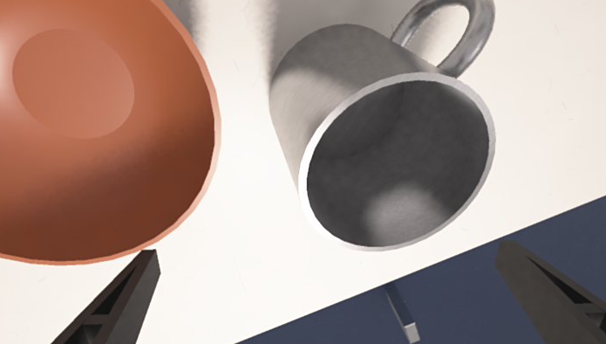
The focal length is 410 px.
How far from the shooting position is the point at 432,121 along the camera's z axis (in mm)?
228

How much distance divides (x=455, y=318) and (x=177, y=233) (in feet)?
6.369

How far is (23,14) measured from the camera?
0.633 feet

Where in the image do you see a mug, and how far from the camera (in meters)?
[389,134], 0.268 meters

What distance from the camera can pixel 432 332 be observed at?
6.403 feet

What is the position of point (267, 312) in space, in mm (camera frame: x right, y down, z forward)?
(-30, 118, 340)

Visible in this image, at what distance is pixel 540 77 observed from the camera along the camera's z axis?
0.280 metres

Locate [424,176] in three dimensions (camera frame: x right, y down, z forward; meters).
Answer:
(0.065, 0.003, 0.225)

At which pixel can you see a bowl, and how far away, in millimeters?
(56, 116), 222 millimeters

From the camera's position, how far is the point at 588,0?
10.22 inches

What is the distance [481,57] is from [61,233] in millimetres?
267

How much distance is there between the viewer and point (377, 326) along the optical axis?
72.81 inches

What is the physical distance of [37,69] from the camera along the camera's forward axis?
20.8 cm

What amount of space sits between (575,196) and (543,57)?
13.6 cm

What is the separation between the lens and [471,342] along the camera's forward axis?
6.762 feet

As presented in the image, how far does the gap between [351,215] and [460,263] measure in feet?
5.543
